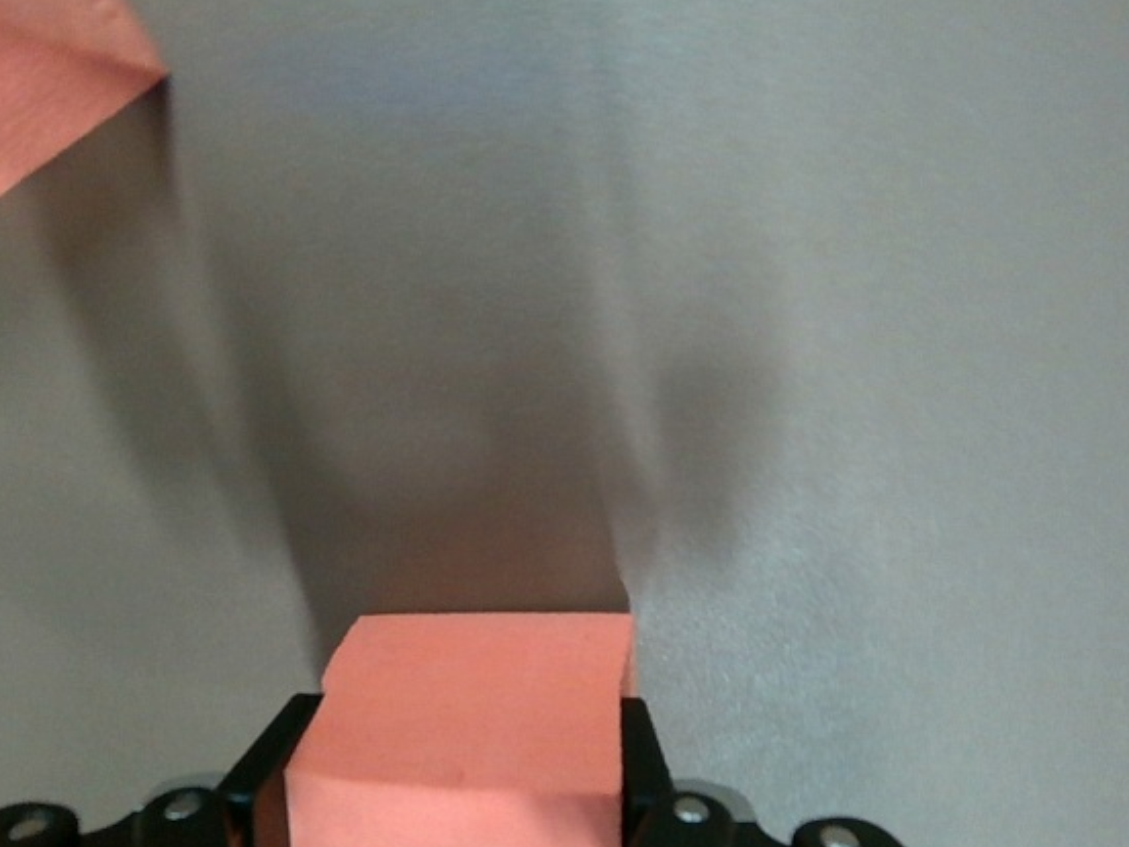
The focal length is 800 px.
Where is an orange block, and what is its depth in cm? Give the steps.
Location: (457, 768)
Opposite edges: (287, 778), (620, 778)
Apparent span = 620 - 287 = 333 px
Actual span ≈ 5.3 cm
Distance from the camera = focal length · actual span / apparent span = 800 · 5.3 / 333 = 12.7 cm
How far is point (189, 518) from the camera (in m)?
0.182
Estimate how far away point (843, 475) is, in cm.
16.0
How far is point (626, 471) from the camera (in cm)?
16.6
